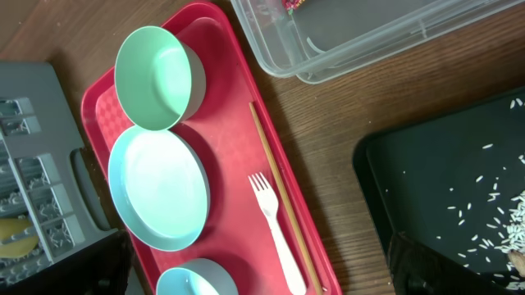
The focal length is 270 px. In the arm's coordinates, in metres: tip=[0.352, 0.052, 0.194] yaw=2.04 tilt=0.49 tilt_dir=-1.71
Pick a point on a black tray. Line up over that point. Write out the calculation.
Black tray: pixel (425, 158)
Where the gripper would land: (339, 152)
Error right in the picture: about 0.079 m
Error up in the picture: about 0.000 m
Picture right, in the arm's axes = (cos(yaw), sin(yaw)) = (cos(2.04), sin(2.04)) = (-0.452, 0.892)
Picture up, in the arm's axes = (-sin(yaw), cos(yaw)) = (-0.892, -0.452)
Move = error right * picture right + error up * picture up = 0.079 * (-0.452, 0.892) + 0.000 * (-0.892, -0.452) = (-0.036, 0.070) m
Goal = tip + move = (0.352, 0.052) + (-0.036, 0.070) = (0.316, 0.122) m
Distance to move = sqrt((-0.036)^2 + 0.070^2) = 0.079 m
Lined up to begin with (within 0.02 m)? 0.079 >= 0.02, so no
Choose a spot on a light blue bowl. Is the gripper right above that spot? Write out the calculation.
Light blue bowl: pixel (205, 278)
Where the gripper would land: (339, 152)
Error right in the picture: about -0.149 m
Error up in the picture: about -0.167 m
Picture right, in the arm's axes = (cos(yaw), sin(yaw)) = (cos(2.04), sin(2.04)) = (-0.452, 0.892)
Picture up, in the arm's axes = (-sin(yaw), cos(yaw)) = (-0.892, -0.452)
Move = error right * picture right + error up * picture up = -0.149 * (-0.452, 0.892) + (-0.167) * (-0.892, -0.452) = (0.216, -0.057) m
Goal = tip + move = (0.352, 0.052) + (0.216, -0.057) = (0.568, -0.005) m
Distance to move = sqrt(0.216^2 + (-0.057)^2) = 0.223 m
Lined up (within 0.02 m)? 0.223 >= 0.02, so no
